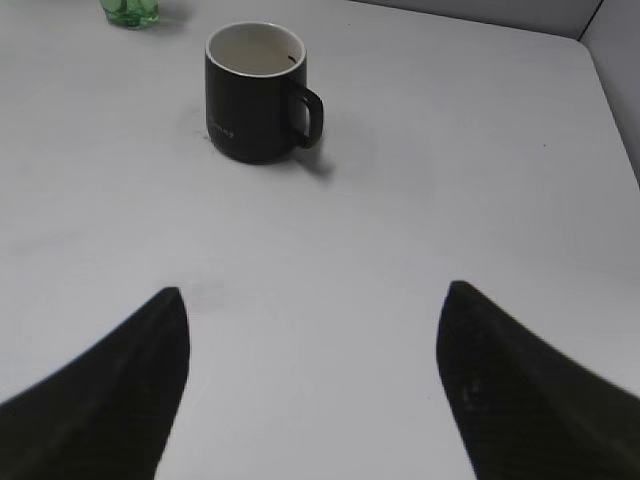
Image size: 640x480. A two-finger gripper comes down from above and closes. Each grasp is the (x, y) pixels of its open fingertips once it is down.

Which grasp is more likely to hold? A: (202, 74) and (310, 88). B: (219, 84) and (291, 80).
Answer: A

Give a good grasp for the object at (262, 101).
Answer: [[200, 79], [310, 85]]

